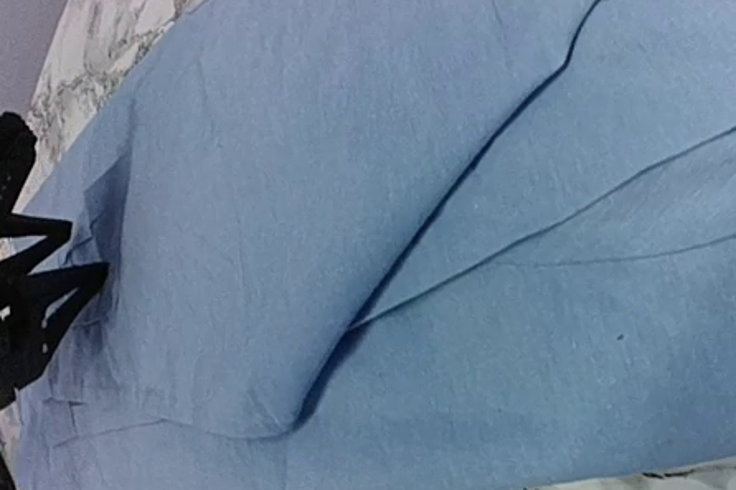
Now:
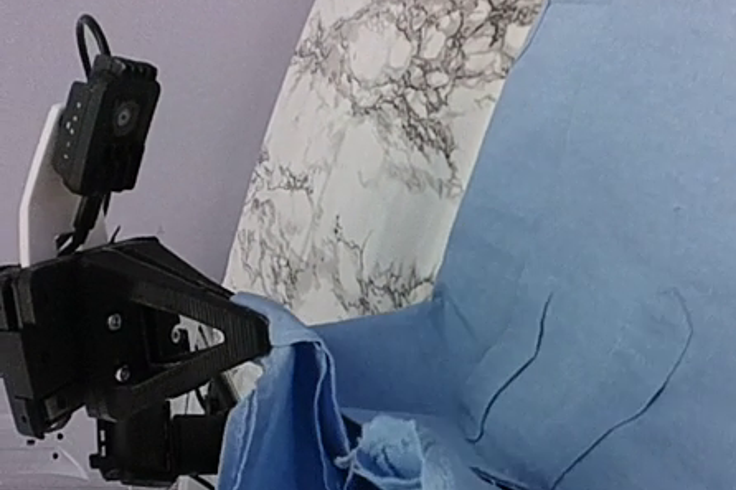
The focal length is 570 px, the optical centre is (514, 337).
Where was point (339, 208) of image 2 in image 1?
hidden
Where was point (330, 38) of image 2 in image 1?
[54, 103]
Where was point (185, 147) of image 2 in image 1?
out of view
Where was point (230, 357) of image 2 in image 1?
moved
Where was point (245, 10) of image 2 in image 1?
out of view
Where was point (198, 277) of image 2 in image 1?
moved
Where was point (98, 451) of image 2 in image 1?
out of view
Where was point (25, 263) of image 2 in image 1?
out of view
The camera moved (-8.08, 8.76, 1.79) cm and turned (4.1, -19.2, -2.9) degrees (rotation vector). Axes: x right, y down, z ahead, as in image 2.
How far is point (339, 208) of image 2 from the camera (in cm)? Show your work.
In image 1: hidden, so can't triangulate
Depth ≈ 40.8 cm
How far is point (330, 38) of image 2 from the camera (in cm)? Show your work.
In image 1: (54, 103)
Lens distortion: too large to triangulate
Depth ≈ 46.6 cm
